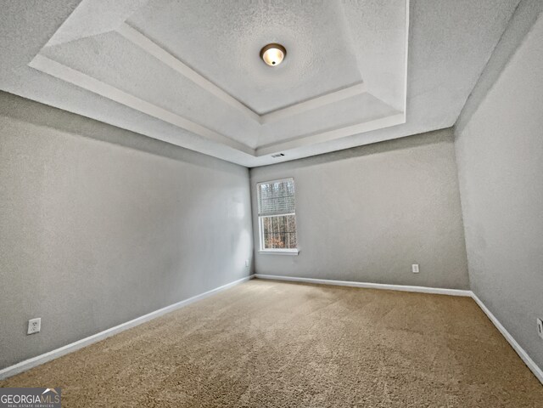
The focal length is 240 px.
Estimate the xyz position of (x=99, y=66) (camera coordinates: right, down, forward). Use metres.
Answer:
(-1.54, -1.23, 2.18)

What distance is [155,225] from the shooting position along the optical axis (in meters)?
3.38

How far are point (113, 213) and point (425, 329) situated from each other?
3.67m

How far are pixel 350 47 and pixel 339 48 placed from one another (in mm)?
104

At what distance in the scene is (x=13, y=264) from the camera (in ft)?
7.03

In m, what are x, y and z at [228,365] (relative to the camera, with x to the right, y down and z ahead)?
(-0.35, 1.33, 2.01)

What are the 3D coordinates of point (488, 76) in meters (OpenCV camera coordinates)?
(1.90, -1.12, 2.13)

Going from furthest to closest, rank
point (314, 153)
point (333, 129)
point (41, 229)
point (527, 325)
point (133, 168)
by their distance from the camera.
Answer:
point (314, 153)
point (333, 129)
point (133, 168)
point (41, 229)
point (527, 325)

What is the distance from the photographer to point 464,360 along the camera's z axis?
6.21 ft

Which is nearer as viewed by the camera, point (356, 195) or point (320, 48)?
point (320, 48)

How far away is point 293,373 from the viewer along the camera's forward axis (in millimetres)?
1840

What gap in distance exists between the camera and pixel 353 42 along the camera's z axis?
216 centimetres

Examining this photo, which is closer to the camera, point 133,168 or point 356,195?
point 133,168

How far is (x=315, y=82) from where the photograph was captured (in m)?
2.97

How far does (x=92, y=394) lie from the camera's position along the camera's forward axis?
172 centimetres

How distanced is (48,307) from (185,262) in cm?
164

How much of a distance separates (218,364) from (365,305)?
6.83 feet

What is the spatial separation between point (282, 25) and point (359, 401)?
2891mm

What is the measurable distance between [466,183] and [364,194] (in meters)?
1.41

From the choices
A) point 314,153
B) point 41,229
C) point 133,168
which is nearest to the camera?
point 41,229

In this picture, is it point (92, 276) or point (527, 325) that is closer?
point (527, 325)

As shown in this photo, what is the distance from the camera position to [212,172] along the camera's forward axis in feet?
14.6

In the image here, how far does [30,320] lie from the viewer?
220 cm
